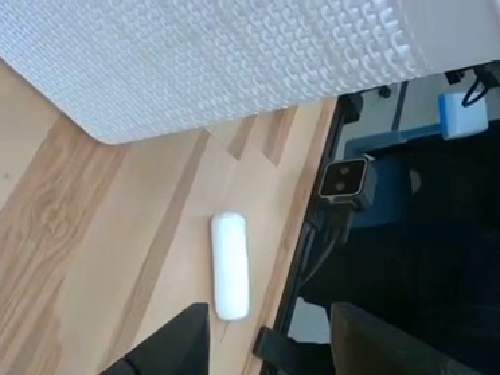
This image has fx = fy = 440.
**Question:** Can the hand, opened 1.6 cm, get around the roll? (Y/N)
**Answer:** N

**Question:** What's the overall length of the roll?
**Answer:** It's 8.1 cm long.

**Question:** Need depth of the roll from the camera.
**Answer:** Looks like 32.4 cm.

